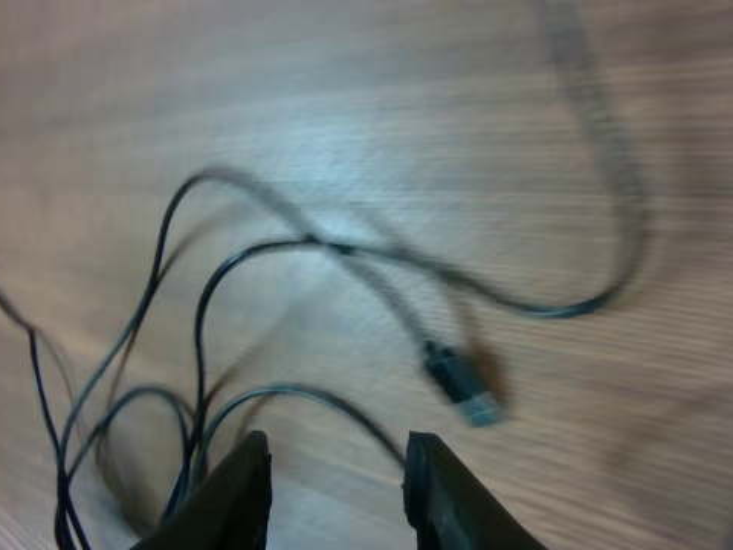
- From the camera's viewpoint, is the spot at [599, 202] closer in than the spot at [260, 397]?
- Yes
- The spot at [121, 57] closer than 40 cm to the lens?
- Yes
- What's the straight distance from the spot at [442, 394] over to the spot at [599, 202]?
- About 8.3 cm
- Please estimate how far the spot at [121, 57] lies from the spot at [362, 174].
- About 17.9 cm
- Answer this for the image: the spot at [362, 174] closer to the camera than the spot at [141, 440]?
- Yes
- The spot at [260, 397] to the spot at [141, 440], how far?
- About 8.8 cm
